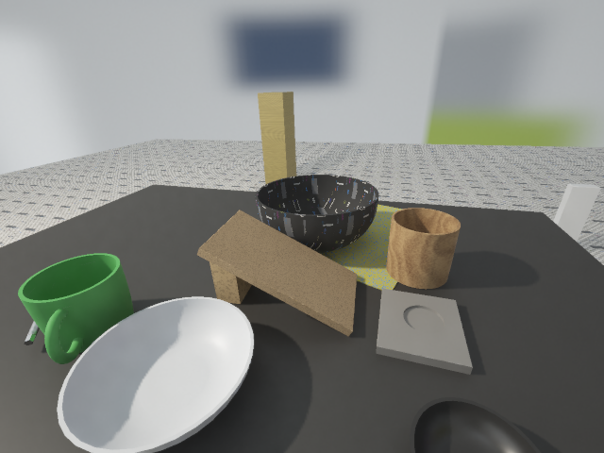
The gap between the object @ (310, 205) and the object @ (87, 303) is 0.194 m.
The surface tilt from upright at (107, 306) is 2 deg.
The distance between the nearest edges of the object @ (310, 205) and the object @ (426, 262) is 0.032 m.
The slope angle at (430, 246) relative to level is 90 deg.
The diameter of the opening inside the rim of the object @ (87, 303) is 0.084 m.
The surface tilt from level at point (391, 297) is 0 deg.
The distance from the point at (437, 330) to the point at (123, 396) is 0.318 m.
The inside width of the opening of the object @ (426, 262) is 0.081 m.
